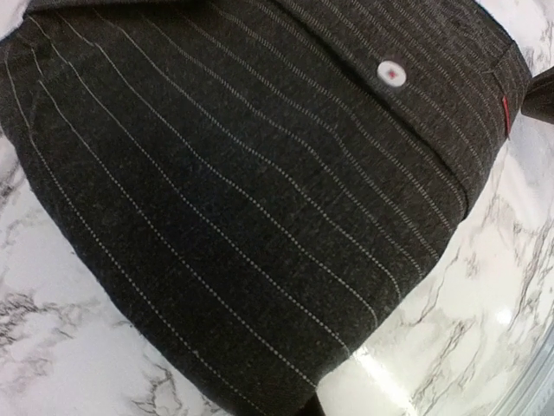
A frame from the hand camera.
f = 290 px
**Question:** How far do I shift left or right to line up with the striped cloth at 256,197? In metres, please.
**Answer:** From here, 0.010 m left.

**Question:** How far off is the white button from the hand's fingertips? In metres, please.
**Answer:** Something like 0.136 m.

**Question:** Tell me whether the hand should shift up or down, as the wrist camera sees it, to point at the striped cloth at 256,197.
**Answer:** Up in the wrist-cam view.

**Question:** Would the striped cloth at 256,197 remain out ahead of the end effector after it moves 0.07 m forward?
**Answer:** No.

